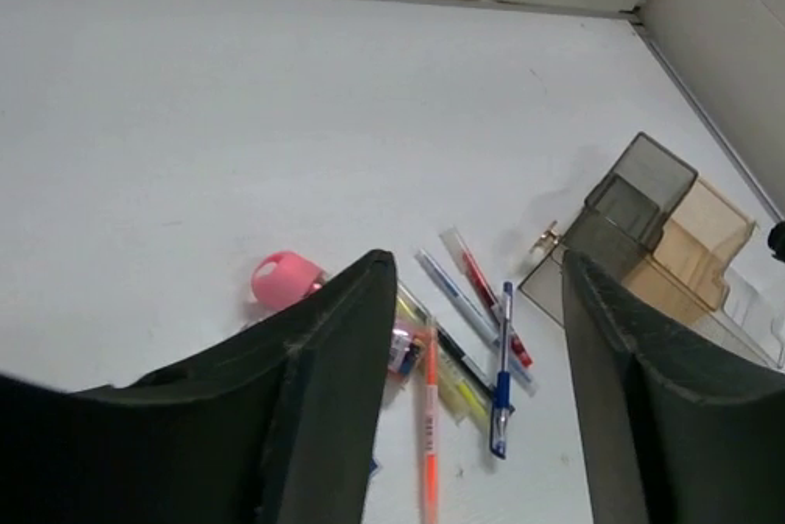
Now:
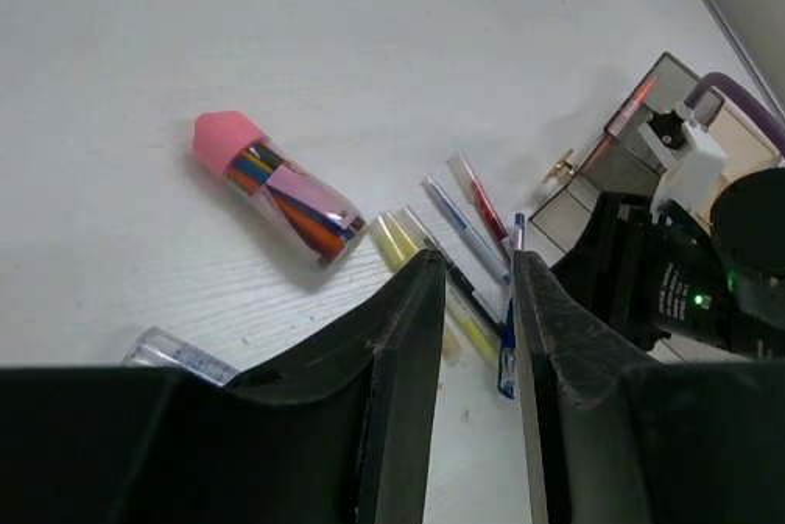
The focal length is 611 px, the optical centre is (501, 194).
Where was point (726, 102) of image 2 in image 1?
[699, 175]
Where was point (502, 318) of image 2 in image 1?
[492, 381]
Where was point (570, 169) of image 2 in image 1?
[555, 239]
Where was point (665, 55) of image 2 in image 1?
[640, 134]
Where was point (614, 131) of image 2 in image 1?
[594, 203]
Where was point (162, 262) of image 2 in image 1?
[174, 329]
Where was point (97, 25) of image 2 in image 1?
[125, 119]
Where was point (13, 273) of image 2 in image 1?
[38, 339]
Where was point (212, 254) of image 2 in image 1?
[220, 322]
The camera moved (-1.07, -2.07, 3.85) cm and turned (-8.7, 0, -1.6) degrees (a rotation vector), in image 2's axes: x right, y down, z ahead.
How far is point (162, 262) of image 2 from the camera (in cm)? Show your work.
Same point in image 1: (174, 329)
Lens distortion: small
With the camera's turn undone = (174, 329) rotated by (8.7, 0, 1.6) degrees = (178, 225)
Shift in y = 225 − 262 = -37 px
Pixels from centre = 225 − 194 = 31 px
Depth = (focal length × move down − pixels from centre × move ahead) ÷ shift = (611 × (-2.07) − 31 × 3.85) ÷ (-37) = (-1264.77 − 119.35) ÷ (-37) = -1384.12 ÷ (-37) = 37.4 cm
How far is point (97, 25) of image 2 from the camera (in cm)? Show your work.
Same point in image 1: (125, 119)
Lens distortion: small
With the camera's turn undone = (125, 119) rotated by (8.7, 0, 1.6) degrees = (116, 11)
Shift in x = 116 − 97 = 19 px
Pixels from centre = 116 − 501 = -385 px
Depth = (focal length × move right − pixels from centre × move ahead) ÷ shift = (611 × (-1.07) − (-385) × 3.85) ÷ 19 = (-653.77 − (-1482.25)) ÷ 19 = 828.48 ÷ 19 = 43.6 cm
